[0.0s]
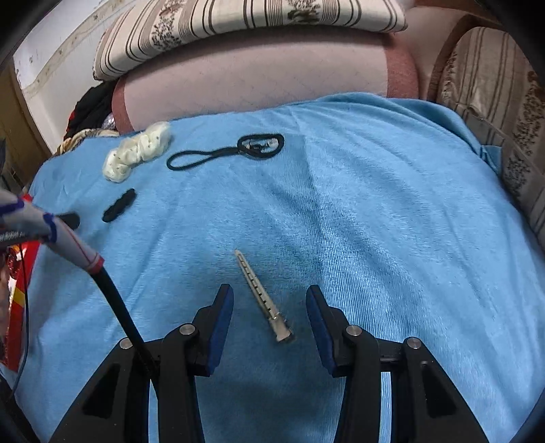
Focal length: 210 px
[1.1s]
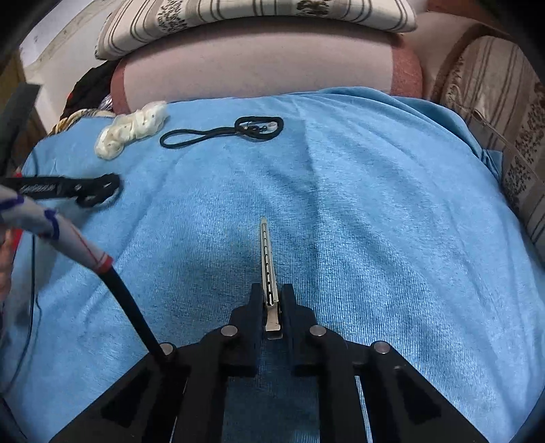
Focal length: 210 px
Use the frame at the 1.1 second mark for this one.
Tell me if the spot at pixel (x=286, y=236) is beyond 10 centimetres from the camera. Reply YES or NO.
YES
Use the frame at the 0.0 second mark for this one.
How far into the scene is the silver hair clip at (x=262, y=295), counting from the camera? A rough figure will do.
Around 14 centimetres.
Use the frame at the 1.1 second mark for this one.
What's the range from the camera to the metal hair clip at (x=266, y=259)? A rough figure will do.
Roughly 12 centimetres.
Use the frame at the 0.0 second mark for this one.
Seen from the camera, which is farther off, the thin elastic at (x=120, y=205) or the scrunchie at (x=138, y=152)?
The scrunchie, it's more distant.
